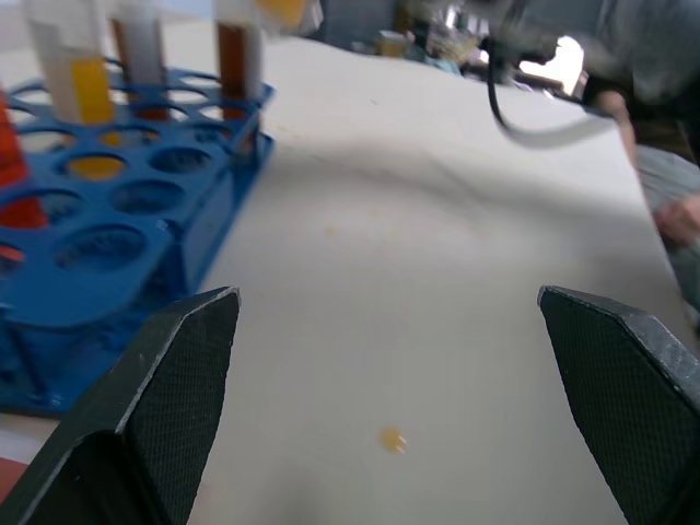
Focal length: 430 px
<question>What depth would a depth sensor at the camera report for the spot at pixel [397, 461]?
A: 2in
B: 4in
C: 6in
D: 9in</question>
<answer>C</answer>
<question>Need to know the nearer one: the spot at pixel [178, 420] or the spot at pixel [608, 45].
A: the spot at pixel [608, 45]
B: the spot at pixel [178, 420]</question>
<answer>B</answer>
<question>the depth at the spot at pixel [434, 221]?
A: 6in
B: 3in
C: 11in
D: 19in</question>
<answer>C</answer>
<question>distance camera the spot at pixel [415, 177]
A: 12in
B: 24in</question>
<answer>A</answer>
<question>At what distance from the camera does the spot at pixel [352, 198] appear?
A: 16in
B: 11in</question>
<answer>B</answer>
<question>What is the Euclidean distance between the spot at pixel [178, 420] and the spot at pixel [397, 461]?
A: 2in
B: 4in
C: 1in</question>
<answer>B</answer>
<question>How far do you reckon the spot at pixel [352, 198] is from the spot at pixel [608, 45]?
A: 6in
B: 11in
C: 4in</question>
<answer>A</answer>
